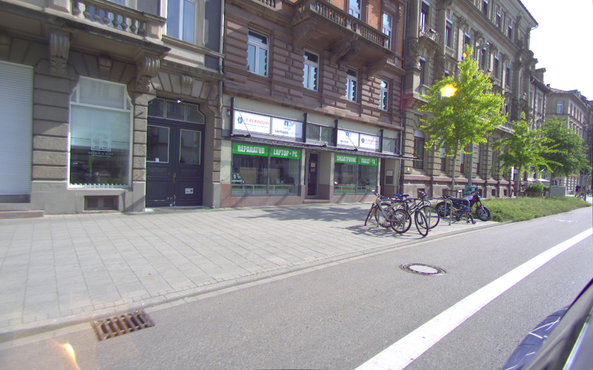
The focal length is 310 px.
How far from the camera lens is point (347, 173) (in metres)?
17.2

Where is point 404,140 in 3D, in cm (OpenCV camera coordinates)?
(694, -248, 1908)

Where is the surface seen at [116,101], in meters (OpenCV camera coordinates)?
(-5.52, -2.42, 9.63)

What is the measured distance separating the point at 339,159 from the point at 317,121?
2307 millimetres

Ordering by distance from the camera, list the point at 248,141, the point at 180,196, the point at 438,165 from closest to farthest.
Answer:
the point at 180,196
the point at 248,141
the point at 438,165

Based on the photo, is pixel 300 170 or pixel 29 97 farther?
pixel 300 170

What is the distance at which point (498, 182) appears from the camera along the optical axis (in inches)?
1173

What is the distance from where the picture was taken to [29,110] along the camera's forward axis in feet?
27.1

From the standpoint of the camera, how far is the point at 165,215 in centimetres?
927

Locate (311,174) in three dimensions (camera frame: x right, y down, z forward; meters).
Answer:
(1.01, -0.33, 16.32)

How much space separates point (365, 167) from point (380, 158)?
109 centimetres

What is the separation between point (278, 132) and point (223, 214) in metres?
4.59

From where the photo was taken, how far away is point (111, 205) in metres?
9.43

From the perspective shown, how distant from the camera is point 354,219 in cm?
1039

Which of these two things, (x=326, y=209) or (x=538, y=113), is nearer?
(x=326, y=209)

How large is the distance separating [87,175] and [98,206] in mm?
2706

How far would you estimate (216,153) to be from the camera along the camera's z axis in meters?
11.3

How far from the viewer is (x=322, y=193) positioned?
1560cm

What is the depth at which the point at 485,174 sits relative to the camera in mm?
27514

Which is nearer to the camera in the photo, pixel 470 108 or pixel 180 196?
pixel 180 196

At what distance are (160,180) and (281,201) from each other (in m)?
4.91

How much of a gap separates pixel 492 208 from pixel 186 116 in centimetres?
1317

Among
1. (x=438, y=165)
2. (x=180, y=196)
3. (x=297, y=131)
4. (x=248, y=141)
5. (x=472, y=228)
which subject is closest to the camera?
(x=472, y=228)
